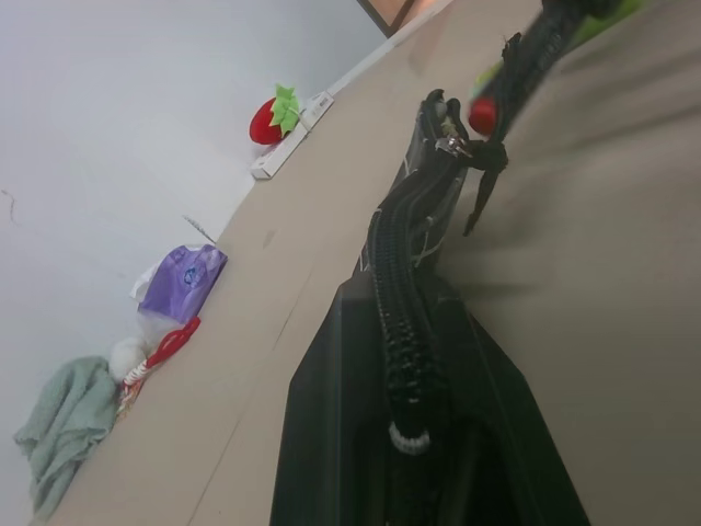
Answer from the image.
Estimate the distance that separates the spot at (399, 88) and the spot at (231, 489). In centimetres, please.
44.9cm.
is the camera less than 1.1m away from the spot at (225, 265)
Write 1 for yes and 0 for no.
1
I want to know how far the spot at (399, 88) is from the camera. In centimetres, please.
50.8cm.
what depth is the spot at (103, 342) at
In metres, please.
0.582m.
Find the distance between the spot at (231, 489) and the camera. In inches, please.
9.5in.
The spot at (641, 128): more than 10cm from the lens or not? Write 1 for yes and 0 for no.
1
